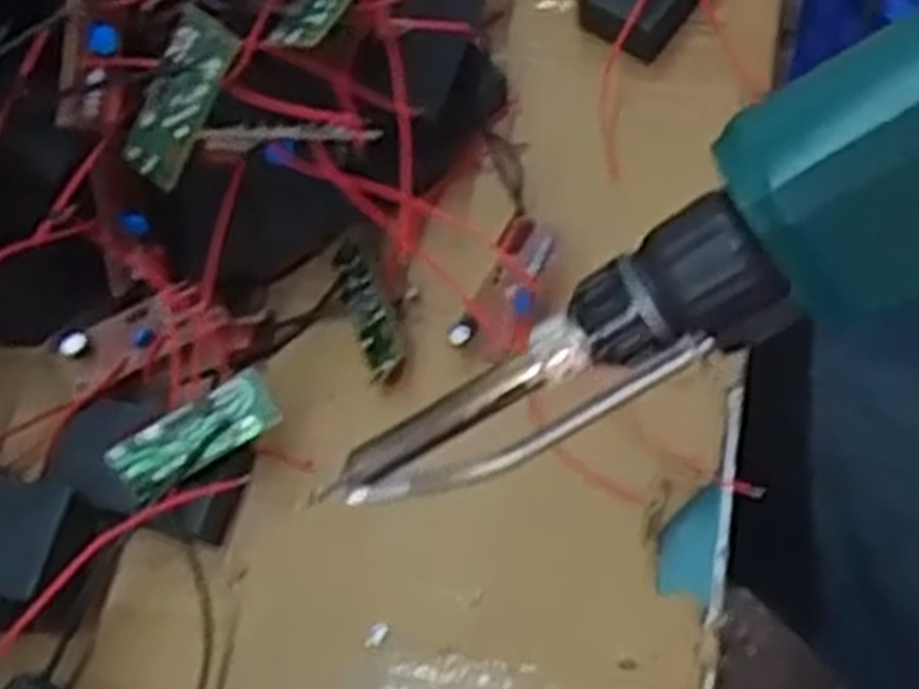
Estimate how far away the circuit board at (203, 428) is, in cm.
32.5
